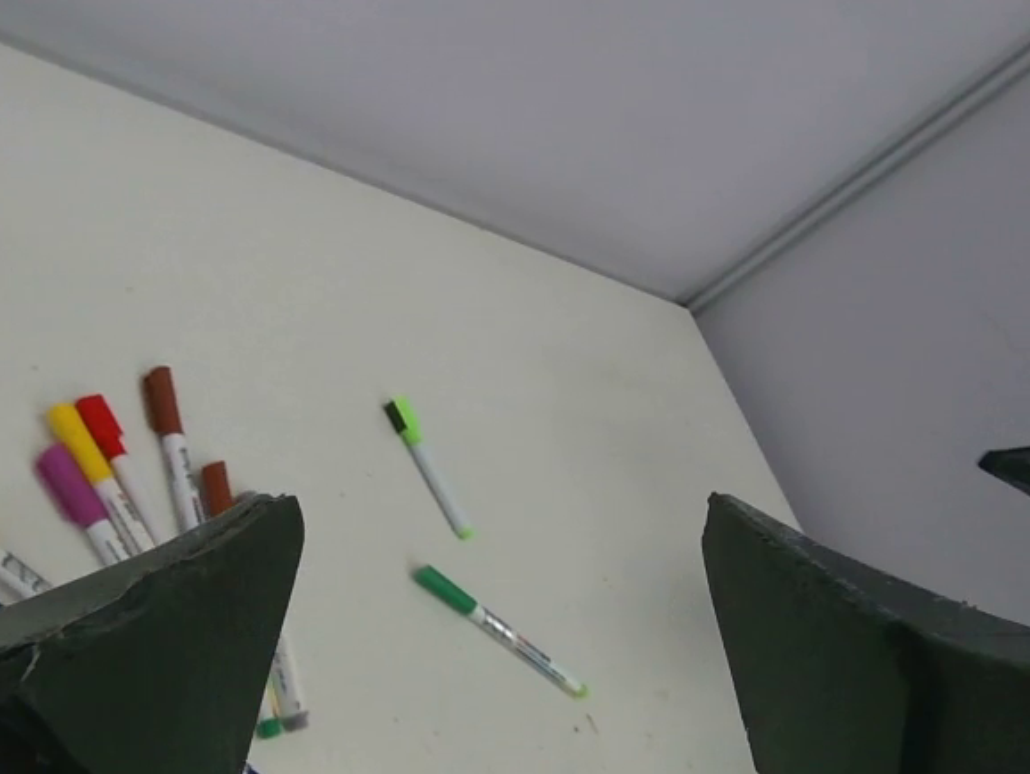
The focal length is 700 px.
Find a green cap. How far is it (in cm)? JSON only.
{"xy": [426, 576], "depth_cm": 42.0}
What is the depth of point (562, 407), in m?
0.632
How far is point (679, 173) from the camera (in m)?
0.771
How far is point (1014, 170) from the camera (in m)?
0.760
